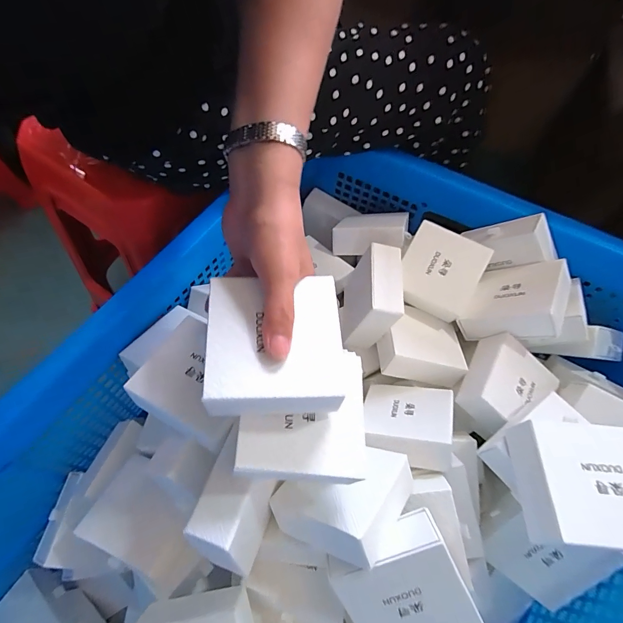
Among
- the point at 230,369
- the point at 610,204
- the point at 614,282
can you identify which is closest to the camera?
the point at 230,369

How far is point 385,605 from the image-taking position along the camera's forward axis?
0.264 metres

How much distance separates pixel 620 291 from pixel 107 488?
0.630 m

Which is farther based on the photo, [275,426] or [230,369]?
[275,426]

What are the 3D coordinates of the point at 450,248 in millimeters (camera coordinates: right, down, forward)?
(163, -72, 460)

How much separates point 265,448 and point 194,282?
0.266 meters

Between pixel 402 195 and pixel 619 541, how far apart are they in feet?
1.435

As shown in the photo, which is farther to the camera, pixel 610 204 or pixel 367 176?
pixel 610 204

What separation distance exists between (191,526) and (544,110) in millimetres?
1566

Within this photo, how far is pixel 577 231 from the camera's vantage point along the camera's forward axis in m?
0.450

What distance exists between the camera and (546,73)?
1.306m

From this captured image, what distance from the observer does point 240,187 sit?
252 mm

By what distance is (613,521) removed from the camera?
0.269 meters

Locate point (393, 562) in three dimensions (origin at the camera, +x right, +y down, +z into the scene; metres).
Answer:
(0.060, 0.191, 0.259)

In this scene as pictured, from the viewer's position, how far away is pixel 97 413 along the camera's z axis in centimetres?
36.8

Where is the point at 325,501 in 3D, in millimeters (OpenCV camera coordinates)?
(9, 155, 277)

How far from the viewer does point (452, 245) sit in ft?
1.511

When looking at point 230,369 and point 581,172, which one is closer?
point 230,369

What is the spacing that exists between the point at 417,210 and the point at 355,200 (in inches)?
3.99

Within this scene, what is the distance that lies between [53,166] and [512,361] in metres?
0.642

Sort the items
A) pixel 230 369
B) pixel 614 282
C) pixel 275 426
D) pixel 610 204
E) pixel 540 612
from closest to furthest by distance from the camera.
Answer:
1. pixel 230 369
2. pixel 275 426
3. pixel 540 612
4. pixel 614 282
5. pixel 610 204

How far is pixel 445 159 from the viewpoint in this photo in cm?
57.3

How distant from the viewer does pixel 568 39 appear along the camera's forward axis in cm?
125.7
